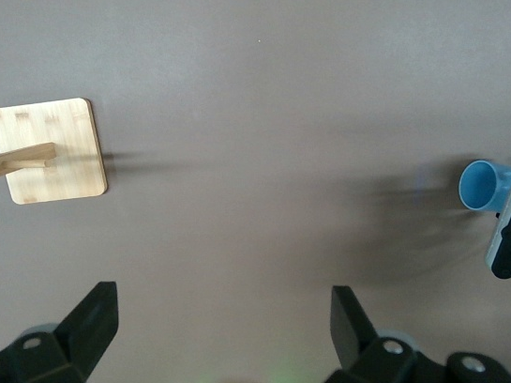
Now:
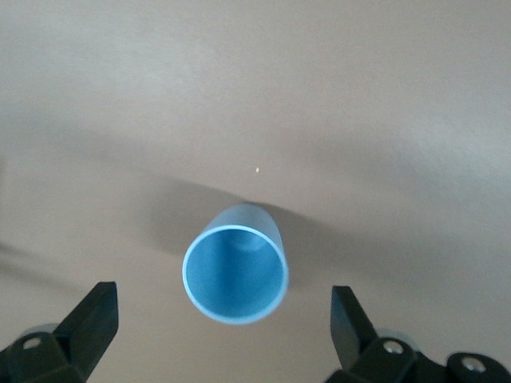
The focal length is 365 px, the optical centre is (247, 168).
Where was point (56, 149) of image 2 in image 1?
[132, 76]
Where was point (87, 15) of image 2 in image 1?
out of view
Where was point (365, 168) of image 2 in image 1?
[325, 16]
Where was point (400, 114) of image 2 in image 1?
out of view
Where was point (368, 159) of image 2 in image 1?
[325, 9]
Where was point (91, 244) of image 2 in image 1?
[173, 130]
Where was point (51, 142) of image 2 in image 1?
[127, 72]
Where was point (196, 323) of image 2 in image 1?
[255, 158]
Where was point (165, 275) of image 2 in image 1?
[226, 133]
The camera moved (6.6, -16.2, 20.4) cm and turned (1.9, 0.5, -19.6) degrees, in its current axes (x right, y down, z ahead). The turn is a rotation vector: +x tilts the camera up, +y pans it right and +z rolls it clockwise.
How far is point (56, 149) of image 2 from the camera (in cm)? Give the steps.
In image 1: (132, 76)
Lens distortion: small
Without the rotation = (132, 76) rotated by (-1.9, -0.5, 19.6) degrees = (165, 55)
Disparity in x = 165 - 56 = 109 px
Pixels from centre = 165 - 247 = -82 px
Depth = (focal length × move right - pixels from centre × move ahead) / disparity = (365 × 6.6 - (-82) × 20.4) / 109 = (2409 - (-1672.8)) / 109 = 4081.8 / 109 = 37.4 cm
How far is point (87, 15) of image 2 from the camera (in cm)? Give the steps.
In image 1: out of view, so can't triangulate
Depth by eye ≈ 35.0 cm
